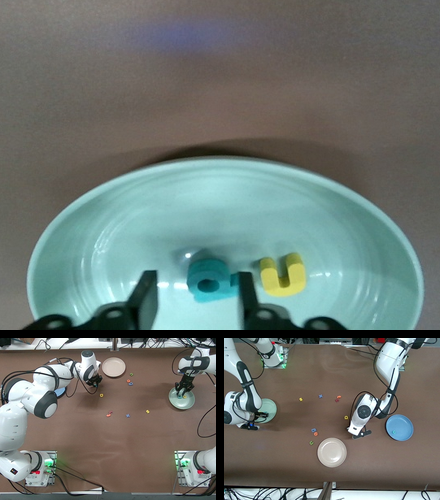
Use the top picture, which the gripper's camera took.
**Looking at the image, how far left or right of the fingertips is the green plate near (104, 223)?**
4.5cm left.

